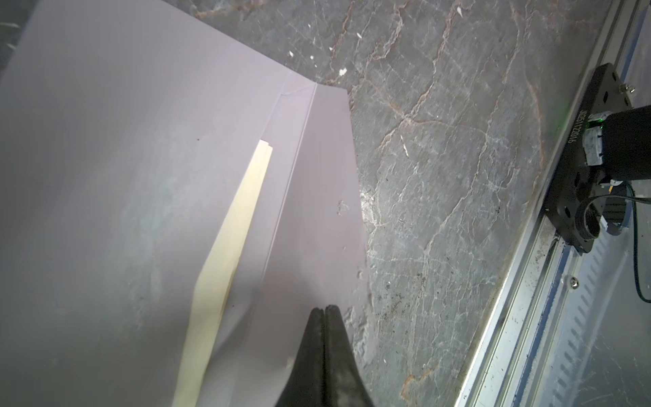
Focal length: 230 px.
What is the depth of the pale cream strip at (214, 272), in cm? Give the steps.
Physical size ≈ 1.4 cm
Edge pixels: (202, 269), (232, 278)
Size in the image = √((232 - 202)² + (278 - 269)²) = 31 px
Depth = focal length · physical size / size in the image = 230 · 1.4 / 31 = 10.4 cm
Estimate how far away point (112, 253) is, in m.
0.092
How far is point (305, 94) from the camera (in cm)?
12.5
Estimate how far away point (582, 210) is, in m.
0.206
